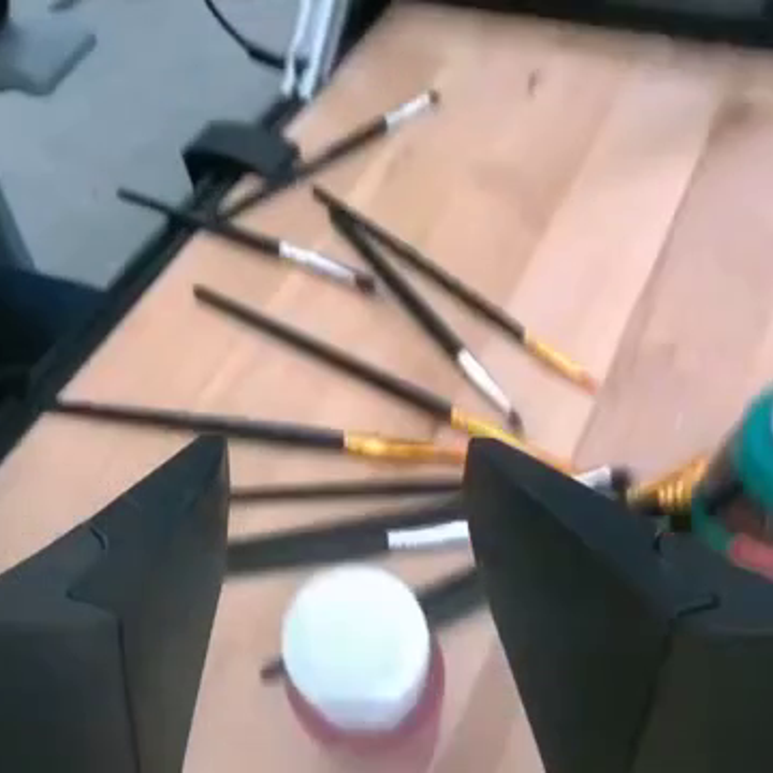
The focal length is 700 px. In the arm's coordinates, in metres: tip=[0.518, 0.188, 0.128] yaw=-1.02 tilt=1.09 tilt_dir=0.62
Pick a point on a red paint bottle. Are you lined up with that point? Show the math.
Red paint bottle: pixel (357, 643)
Going straight down, the gripper lands at: (368, 587)
Gap right in the picture ~ -0.003 m
Gap up in the picture ~ -0.010 m
Picture right, in the arm's axes = (cos(yaw), sin(yaw)) = (cos(-1.02), sin(-1.02)) = (0.523, -0.852)
Picture up, in the arm's axes = (-sin(yaw), cos(yaw)) = (0.852, 0.523)
Move = gap right * picture right + gap up * picture up = -0.003 * (0.523, -0.852) + (-0.010) * (0.852, 0.523) = (-0.010, -0.003) m
Goal = tip + move = (0.518, 0.188) + (-0.010, -0.003) = (0.508, 0.185) m
Length of the move = sqrt((-0.010)**2 + (-0.003)**2) = 0.010 m
Lined up (within 0.02 m)? 0.010 < 0.02, so yes
